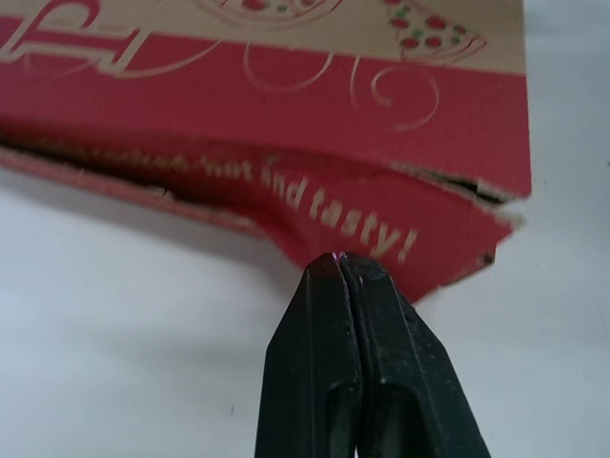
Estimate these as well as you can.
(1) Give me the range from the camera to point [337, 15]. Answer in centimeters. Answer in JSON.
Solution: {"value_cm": 13.4}
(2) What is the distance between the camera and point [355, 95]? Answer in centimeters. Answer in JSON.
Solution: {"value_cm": 11.4}
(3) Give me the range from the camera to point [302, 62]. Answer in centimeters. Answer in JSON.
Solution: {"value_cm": 12.4}
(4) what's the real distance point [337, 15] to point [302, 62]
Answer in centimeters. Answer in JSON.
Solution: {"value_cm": 2.7}
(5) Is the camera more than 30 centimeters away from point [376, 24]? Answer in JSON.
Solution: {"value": false}
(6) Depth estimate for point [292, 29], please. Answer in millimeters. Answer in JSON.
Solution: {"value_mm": 133}
